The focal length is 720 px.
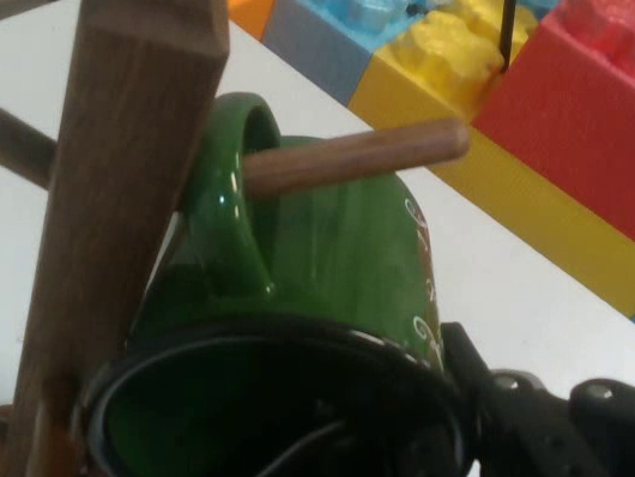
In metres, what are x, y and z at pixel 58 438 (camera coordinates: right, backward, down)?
(-0.059, -0.164, 0.045)

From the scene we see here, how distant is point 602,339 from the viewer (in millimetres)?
590

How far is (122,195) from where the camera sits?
0.430 ft

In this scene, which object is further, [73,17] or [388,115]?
[388,115]

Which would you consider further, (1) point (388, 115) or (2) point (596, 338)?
(1) point (388, 115)

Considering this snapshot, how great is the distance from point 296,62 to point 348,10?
0.099 meters

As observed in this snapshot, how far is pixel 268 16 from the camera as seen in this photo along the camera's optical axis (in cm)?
96.5

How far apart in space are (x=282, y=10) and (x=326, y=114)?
14.69 inches

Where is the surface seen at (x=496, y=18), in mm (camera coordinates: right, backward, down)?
(247, -1017, -304)

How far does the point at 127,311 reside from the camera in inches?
6.27

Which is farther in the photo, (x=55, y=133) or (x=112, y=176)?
(x=55, y=133)

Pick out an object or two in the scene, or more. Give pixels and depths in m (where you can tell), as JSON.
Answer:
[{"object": "green mug", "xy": [337, 245]}, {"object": "mug tree", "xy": [120, 197], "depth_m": 0.131}]

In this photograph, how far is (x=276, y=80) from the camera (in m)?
0.638

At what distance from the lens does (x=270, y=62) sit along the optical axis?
0.652 metres

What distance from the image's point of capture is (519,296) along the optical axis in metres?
0.584

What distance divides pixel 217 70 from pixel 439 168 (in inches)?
33.88

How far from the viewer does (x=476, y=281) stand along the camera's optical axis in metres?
0.577
